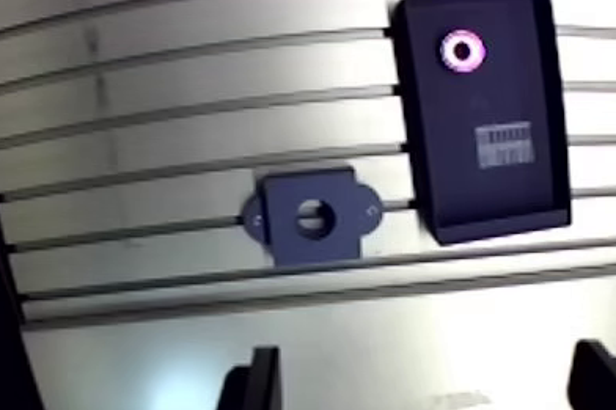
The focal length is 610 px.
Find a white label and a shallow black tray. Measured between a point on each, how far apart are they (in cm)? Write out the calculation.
White label: pixel (509, 146), depth ≈ 49.5 cm
Shallow black tray: pixel (480, 206), depth ≈ 51.3 cm
Offset in the image plane ≈ 5.7 cm
Depth offset = 51.3 - 49.5 = 1.8 cm
Total distance = √(offset in the image plane² + depth offset²) = √(5.7² + 1.8²) = 6.0 cm
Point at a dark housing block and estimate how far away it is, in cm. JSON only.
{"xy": [318, 220], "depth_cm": 51.9}
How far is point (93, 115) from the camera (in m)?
0.479
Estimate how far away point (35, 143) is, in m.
0.485
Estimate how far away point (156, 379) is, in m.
0.556
